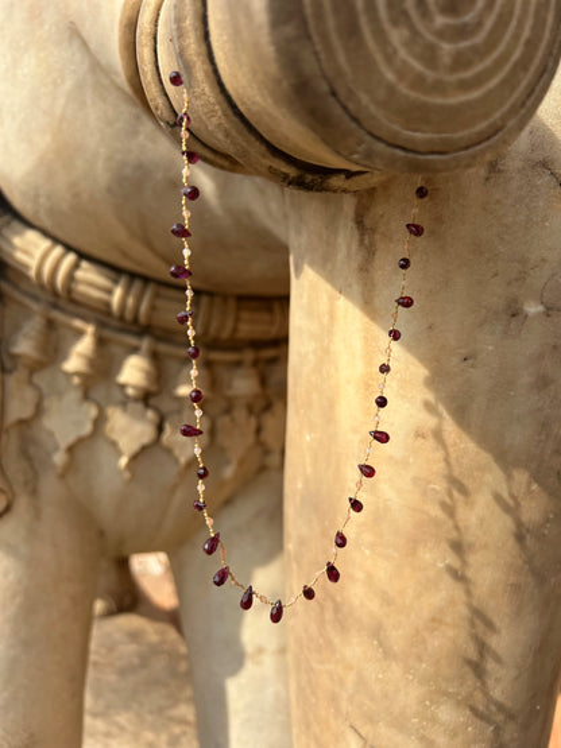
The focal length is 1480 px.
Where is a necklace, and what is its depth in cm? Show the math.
Pixel: (198, 395)
Edge pixels: (174, 72), (296, 601)
Size in the image = √((296 − 174)² + (601 − 72)²) = 543 px
True size ≈ 20.0 cm
Depth = focal length × true size ÷ size in the image = 1480 × 20.0 ÷ 543 = 54.5 cm
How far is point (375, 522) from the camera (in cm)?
55.2
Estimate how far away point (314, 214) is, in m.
0.546
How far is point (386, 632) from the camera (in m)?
0.562
